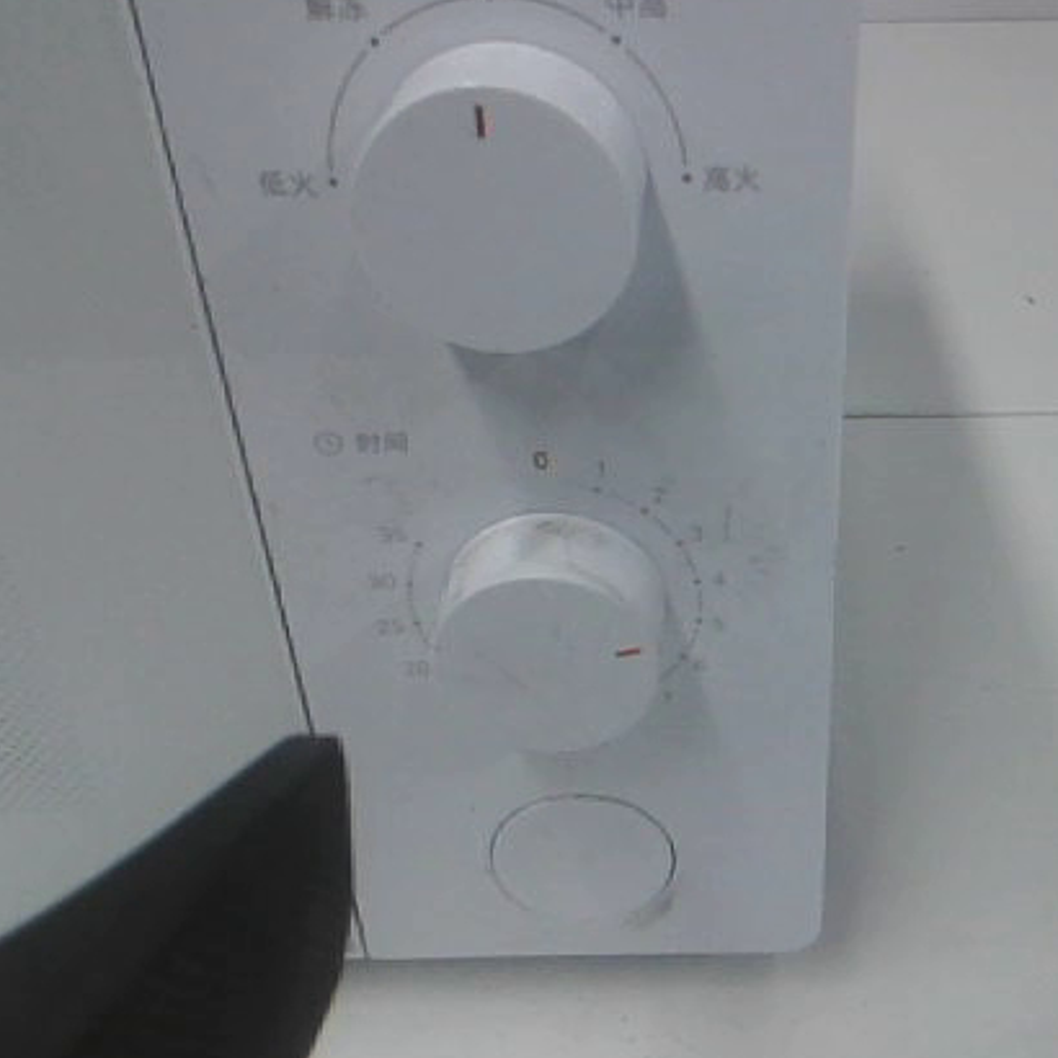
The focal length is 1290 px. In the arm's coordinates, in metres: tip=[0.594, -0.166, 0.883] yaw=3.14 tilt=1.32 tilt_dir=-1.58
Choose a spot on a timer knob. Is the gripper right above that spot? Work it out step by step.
Timer knob: pixel (556, 630)
Where the gripper would land: below the image
Offset right in the image ≈ -0.023 m
Offset up in the image ≈ 0.070 m
Image right, in the arm's axes = (cos(yaw), sin(yaw)) = (cos(3.14), sin(3.14)) = (-1.000, 0.002)
Image up, in the arm's axes = (-sin(yaw), cos(yaw)) = (-0.002, -1.000)
Move = offset right × image right + offset up × image up = -0.023 × (-1.000, 0.002) + 0.070 × (-0.002, -1.000) = (0.023, -0.070) m
Goal = tip + move = (0.594, -0.166) + (0.023, -0.070) = (0.617, -0.236) m
Distance to move = √(0.023² + (-0.070)²) = 0.074 m
Lined up (within 0.02 m)? 0.074 ≥ 0.02, so no
